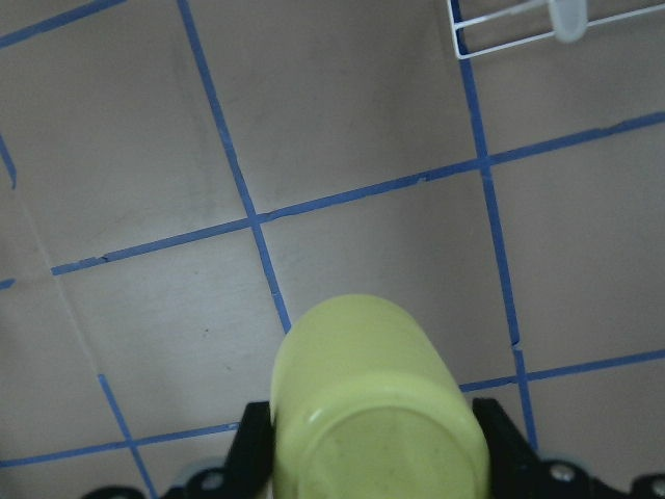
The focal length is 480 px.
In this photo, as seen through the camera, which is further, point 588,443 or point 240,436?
point 588,443

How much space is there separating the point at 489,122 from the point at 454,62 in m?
0.064

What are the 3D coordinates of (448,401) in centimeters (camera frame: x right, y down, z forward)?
(3.1, 4.1, 13.2)

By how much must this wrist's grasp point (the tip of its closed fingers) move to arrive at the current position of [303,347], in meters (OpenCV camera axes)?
(-0.023, -0.024, 0.007)

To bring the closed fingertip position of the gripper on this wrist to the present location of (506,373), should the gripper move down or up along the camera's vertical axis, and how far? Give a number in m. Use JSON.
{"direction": "down", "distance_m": 0.078}

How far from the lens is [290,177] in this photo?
1.613 feet

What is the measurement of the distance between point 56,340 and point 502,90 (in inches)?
22.56

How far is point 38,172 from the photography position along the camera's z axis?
0.519 m

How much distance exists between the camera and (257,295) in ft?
1.766

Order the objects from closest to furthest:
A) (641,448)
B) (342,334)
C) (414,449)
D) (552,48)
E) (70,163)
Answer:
1. (414,449)
2. (342,334)
3. (552,48)
4. (70,163)
5. (641,448)

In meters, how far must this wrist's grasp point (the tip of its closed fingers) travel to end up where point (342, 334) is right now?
0.031

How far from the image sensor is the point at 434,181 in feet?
1.564

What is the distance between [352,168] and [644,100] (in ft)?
0.891

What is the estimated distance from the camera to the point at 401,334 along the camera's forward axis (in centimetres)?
16.3

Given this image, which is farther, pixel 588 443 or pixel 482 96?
pixel 588 443

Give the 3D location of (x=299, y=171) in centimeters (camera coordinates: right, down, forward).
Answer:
(-3.4, -8.1, 48.9)

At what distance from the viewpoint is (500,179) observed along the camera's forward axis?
0.469 m

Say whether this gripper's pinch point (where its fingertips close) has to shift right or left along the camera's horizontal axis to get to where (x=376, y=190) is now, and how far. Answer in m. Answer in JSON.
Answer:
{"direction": "right", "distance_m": 0.031}

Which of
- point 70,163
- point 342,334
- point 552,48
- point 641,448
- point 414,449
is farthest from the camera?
point 641,448

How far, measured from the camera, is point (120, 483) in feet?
2.120

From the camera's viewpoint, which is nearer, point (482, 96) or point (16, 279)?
point (482, 96)

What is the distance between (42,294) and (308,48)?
0.418m

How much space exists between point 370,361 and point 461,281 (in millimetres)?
387

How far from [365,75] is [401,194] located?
0.119m

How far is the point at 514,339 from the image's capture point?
52.0 cm

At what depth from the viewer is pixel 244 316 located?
0.548m

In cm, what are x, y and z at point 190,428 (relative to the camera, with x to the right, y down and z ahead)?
(-18.0, 22.3, 60.6)
